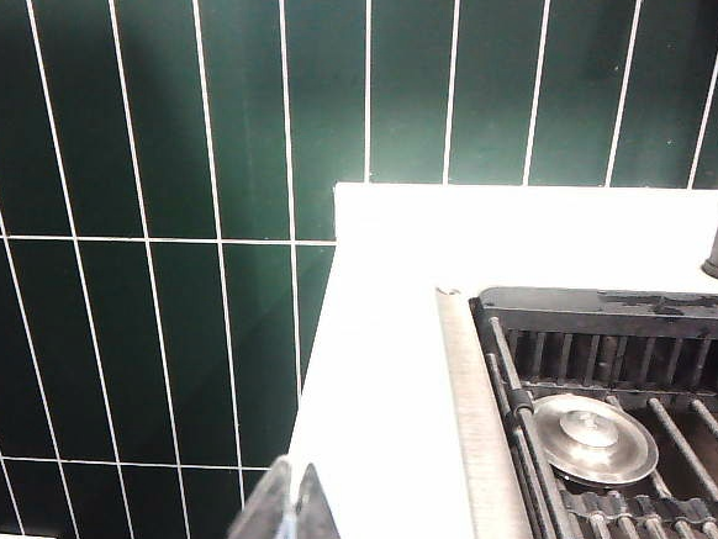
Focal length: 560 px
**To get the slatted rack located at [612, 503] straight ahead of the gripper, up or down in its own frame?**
Down.

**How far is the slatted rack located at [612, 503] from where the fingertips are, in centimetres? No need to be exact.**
31 cm.

